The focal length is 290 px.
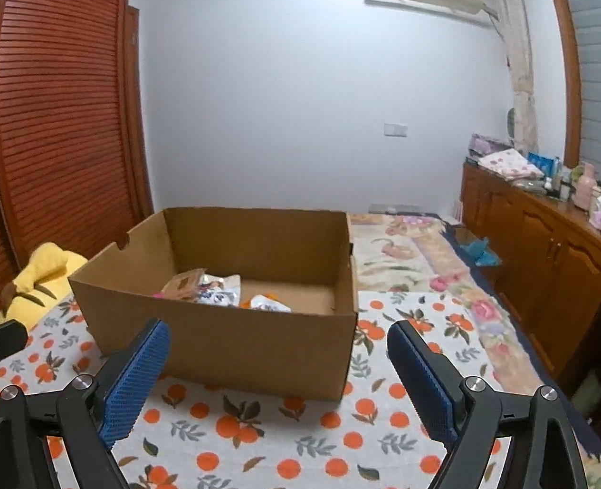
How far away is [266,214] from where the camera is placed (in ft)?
1.418

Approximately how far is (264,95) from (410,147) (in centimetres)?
110.4

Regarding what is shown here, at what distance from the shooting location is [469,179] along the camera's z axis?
1856 mm

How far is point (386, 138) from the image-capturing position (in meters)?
1.927

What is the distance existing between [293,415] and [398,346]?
0.204 meters

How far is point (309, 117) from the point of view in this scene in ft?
6.246

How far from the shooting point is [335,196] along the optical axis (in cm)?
214.8

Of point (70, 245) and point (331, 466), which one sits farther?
point (70, 245)

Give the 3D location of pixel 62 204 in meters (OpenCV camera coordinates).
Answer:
(-0.810, -0.135, 0.752)

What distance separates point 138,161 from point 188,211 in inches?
39.43

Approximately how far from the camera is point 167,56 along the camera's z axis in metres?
1.718

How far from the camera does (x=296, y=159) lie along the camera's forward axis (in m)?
2.044

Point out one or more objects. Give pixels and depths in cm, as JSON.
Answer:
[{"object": "box", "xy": [234, 344], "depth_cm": 24.2}, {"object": "floral quilt", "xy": [405, 249], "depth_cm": 116.7}]

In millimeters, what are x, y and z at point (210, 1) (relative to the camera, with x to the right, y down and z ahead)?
(-617, -1787, 1520)

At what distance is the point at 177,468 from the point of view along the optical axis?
0.186m

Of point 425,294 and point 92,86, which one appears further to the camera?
point 92,86

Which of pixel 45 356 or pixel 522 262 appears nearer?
pixel 45 356

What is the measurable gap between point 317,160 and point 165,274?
175.5cm
